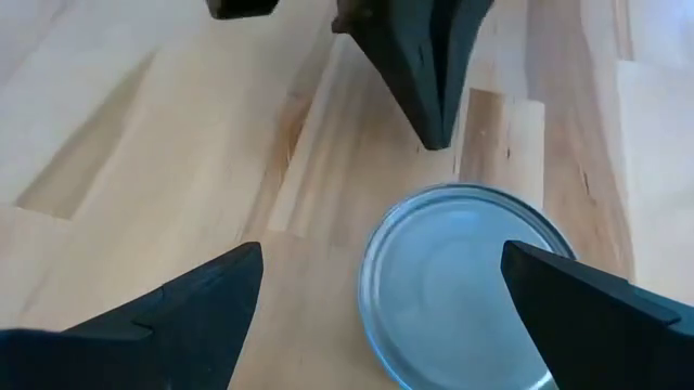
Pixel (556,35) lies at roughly 227 millimetres from the camera.
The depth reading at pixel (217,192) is 178 millimetres.
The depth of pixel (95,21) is 227 millimetres.
